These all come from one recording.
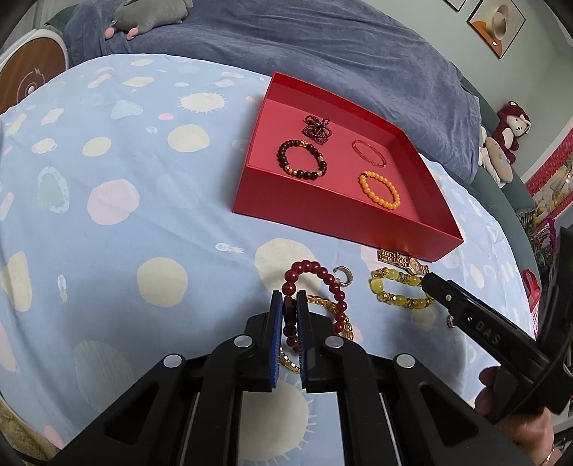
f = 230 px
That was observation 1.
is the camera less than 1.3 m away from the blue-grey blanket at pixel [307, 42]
yes
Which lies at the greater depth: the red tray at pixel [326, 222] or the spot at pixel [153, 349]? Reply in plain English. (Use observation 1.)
The red tray at pixel [326, 222] is deeper.
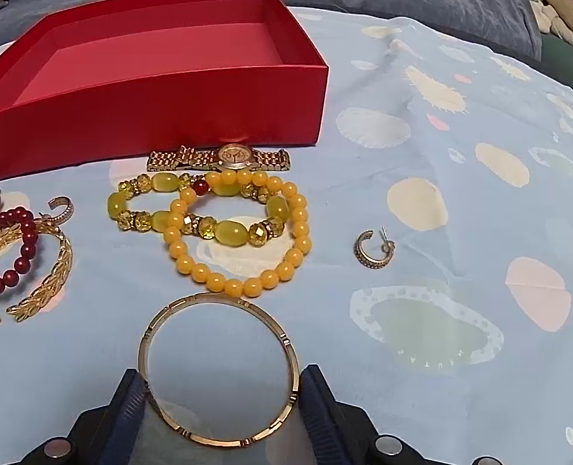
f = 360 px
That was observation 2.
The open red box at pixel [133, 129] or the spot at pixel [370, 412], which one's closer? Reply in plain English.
The spot at pixel [370, 412] is closer to the camera.
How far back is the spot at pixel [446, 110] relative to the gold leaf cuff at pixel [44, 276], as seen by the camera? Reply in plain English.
It's 0.125 m farther away.
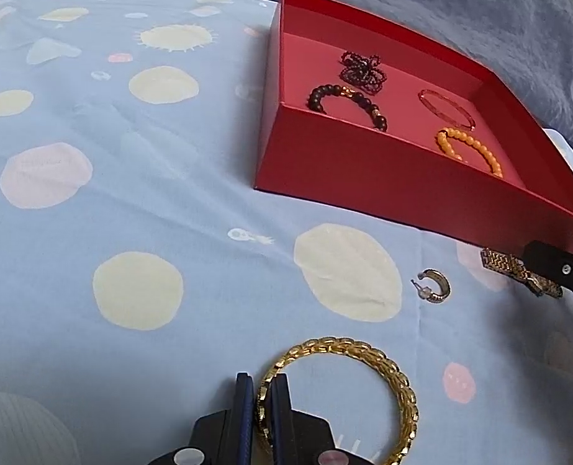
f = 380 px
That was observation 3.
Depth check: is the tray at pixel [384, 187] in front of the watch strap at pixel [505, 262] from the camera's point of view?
yes
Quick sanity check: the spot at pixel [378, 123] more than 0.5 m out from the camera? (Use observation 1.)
no
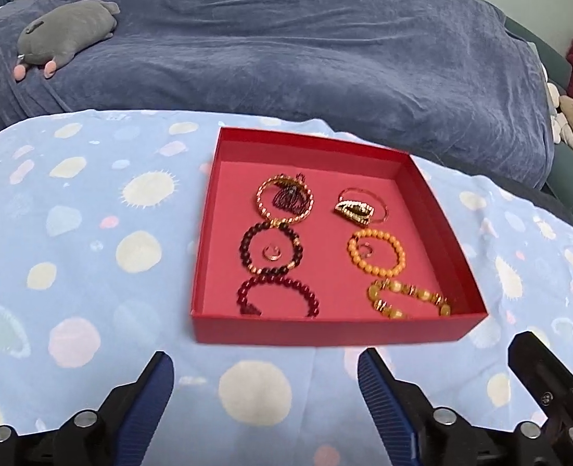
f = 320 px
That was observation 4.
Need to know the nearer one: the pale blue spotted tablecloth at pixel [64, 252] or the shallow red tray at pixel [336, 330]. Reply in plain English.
The shallow red tray.
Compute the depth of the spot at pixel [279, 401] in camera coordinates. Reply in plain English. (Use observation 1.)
I'd estimate 0.113 m.
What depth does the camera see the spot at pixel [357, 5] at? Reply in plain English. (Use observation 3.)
It's about 0.796 m away.
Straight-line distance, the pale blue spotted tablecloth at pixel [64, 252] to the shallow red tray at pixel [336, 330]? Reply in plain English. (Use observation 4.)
Looks like 0.258 m.
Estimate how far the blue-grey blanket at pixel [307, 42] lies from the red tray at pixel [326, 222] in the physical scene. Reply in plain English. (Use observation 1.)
I'd say 1.157 m.
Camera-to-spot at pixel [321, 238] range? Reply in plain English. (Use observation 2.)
Estimated at 0.162 m.
